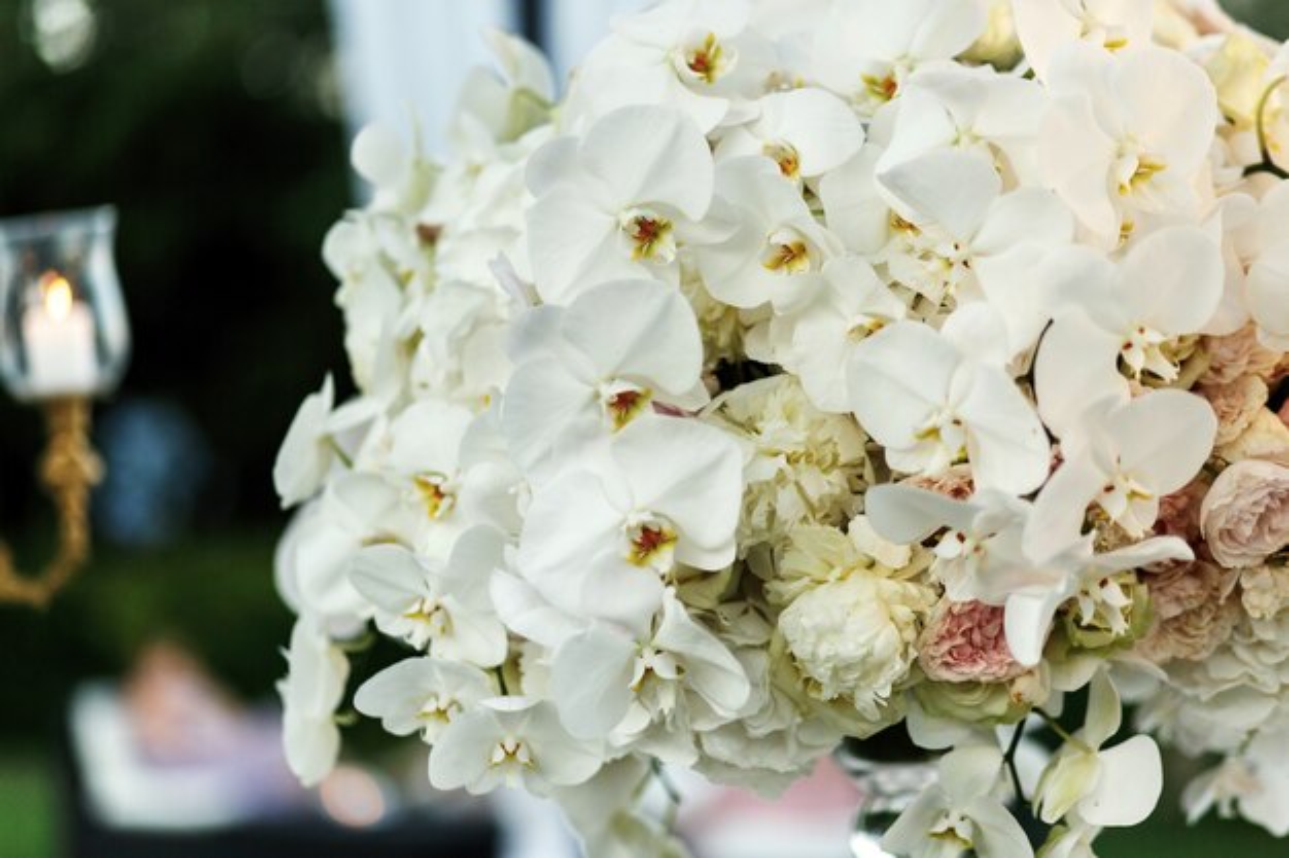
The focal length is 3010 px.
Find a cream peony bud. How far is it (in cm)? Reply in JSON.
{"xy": [857, 636], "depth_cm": 127.8}
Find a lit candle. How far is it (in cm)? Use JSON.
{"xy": [58, 342], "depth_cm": 228.5}
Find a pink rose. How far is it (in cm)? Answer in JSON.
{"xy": [1191, 612], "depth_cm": 134.4}
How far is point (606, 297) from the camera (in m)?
1.264
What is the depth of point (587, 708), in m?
1.291
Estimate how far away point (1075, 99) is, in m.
1.284
